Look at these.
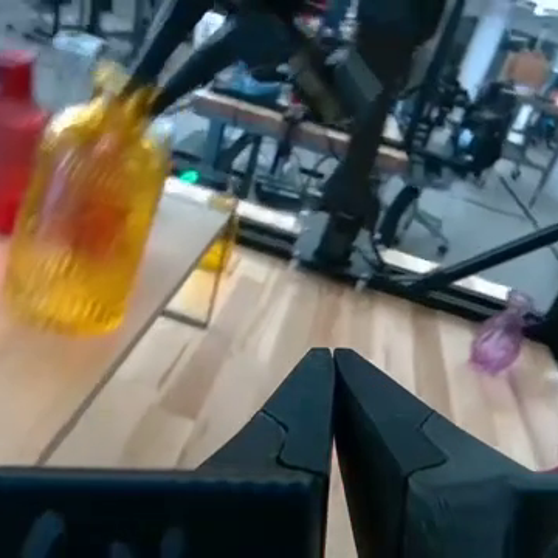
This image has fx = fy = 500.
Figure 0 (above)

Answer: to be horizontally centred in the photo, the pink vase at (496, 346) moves left.
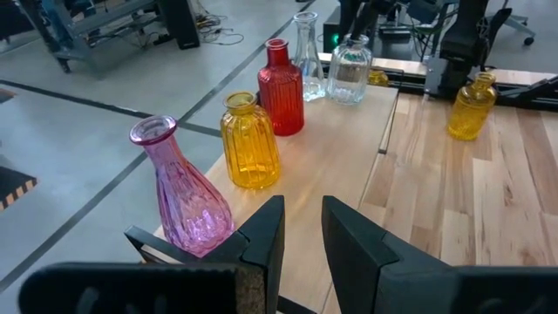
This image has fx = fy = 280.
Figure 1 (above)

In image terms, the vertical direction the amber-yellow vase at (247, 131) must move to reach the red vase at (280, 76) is up.
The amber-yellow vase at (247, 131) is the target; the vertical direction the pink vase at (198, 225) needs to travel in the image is up.
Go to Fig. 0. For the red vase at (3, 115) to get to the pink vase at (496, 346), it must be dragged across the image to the right.
